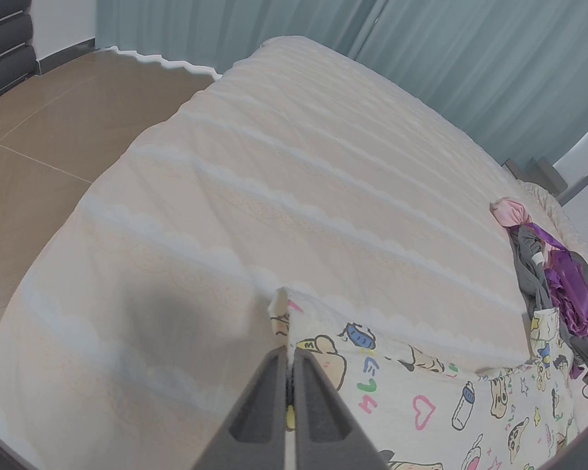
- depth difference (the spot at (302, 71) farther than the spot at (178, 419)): 0.352 metres
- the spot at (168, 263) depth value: 0.130 metres
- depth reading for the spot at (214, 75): 1.182 metres
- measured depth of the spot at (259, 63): 0.395 metres
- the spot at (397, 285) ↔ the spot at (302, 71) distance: 0.476 metres
